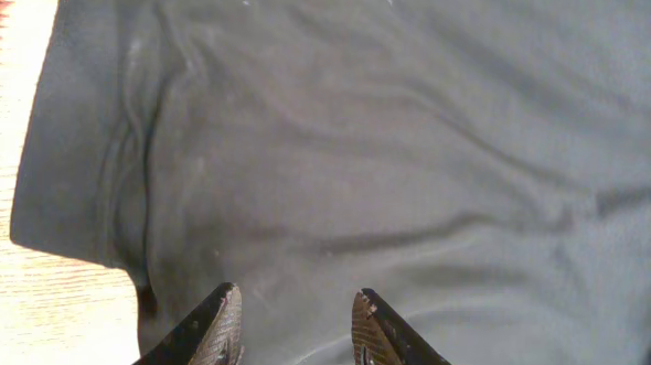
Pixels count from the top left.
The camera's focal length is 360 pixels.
1. How far should I advance the hand so its fingertips are level with the spot at (76, 164) (mm)?
147
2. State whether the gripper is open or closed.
Open
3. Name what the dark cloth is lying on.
A light wooden surface
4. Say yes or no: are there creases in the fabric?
Yes
5. what's the side-to-side gap from the fingers to the spot at (76, 164)
Use mm. Positive means right.
-149
